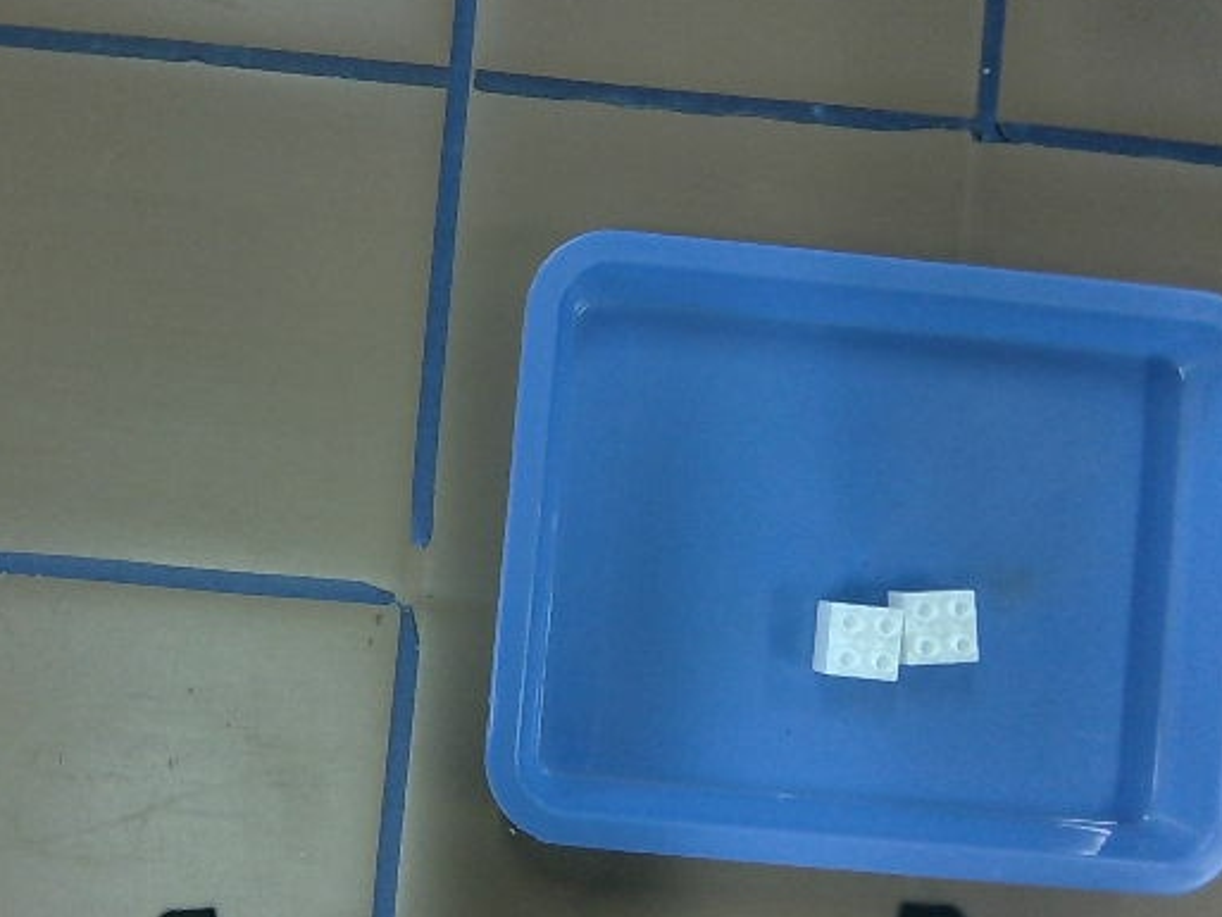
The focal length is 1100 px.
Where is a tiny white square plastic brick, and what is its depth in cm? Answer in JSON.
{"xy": [856, 634], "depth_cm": 48.8}
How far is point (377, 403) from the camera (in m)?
0.507
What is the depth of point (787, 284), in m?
0.485
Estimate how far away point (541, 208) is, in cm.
51.1
